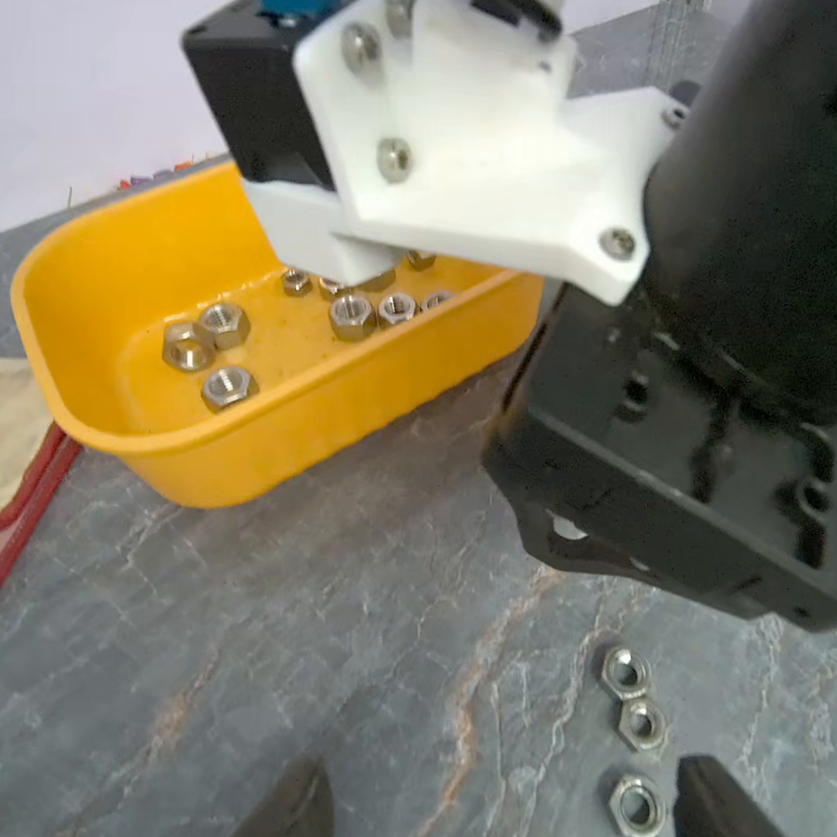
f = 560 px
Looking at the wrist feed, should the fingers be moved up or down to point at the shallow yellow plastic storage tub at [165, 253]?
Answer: Up.
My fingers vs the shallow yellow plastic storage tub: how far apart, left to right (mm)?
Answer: Left by 183 mm.
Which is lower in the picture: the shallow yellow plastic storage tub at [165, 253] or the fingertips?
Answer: The fingertips.
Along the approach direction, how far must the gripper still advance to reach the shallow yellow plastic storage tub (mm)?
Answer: 264 mm.
